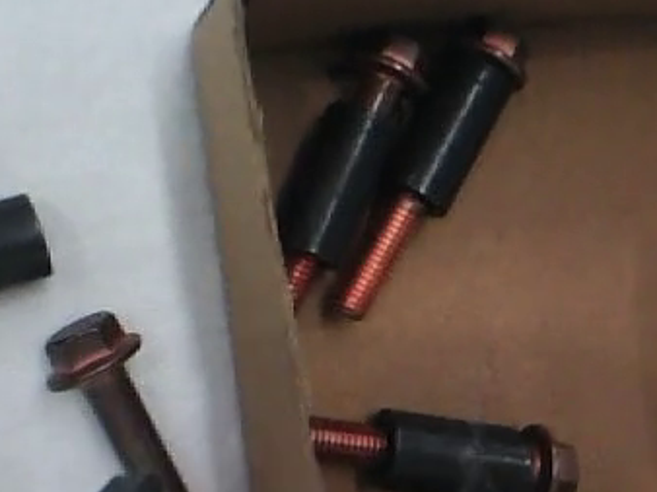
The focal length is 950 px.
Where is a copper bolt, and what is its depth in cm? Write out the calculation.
Pixel: (405, 216)
Opposite edges: (346, 315), (416, 196)
Span in the image = sqrt((416 - 346)**2 + (315 - 196)**2) = 138 px
Physical span ~ 3.0 cm
Depth = focal length * physical span / span in the image = 950 * 3.0 / 138 = 20.7 cm
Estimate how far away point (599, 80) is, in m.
0.23
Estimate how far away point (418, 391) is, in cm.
22.0
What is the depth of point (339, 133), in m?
0.20
